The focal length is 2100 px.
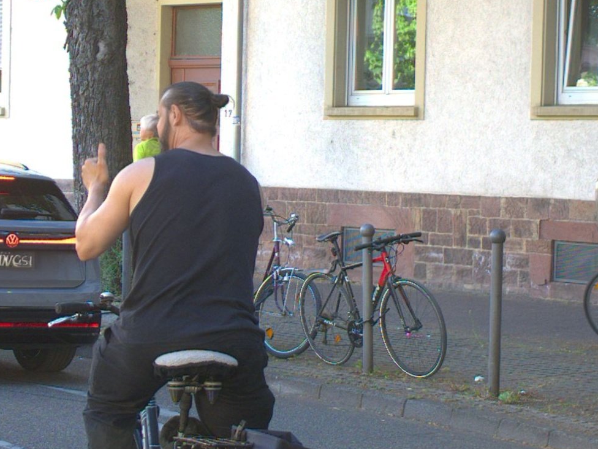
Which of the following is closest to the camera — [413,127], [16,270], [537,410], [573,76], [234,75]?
[537,410]

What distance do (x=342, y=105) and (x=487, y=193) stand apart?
2348mm

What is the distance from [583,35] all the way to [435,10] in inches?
72.0

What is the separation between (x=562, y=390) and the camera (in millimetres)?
13689

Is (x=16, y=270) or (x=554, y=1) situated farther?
(x=554, y=1)

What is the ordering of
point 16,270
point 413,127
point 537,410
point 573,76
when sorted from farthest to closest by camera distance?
point 413,127
point 573,76
point 16,270
point 537,410

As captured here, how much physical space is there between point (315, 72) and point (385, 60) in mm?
779

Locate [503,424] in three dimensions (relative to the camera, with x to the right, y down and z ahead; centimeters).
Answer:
(119, 116, 1233)

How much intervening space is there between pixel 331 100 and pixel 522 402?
1026 cm

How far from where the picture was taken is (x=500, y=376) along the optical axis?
47.5 ft

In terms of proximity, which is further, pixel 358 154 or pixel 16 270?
pixel 358 154

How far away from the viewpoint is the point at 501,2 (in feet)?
68.7

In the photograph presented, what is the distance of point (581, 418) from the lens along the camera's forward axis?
12.5 meters

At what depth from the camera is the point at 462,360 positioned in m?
13.9

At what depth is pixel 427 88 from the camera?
26.4 metres

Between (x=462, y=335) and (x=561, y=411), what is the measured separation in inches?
163

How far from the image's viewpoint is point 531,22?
20.6m

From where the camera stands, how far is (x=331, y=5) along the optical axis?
75.1 feet

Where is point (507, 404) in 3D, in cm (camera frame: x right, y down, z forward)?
(128, 110, 1301)

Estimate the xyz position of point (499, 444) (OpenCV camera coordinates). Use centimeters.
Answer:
(113, 124, 1201)

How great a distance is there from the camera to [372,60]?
74.4ft

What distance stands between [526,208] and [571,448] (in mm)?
9179

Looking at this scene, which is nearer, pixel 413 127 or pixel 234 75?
pixel 413 127
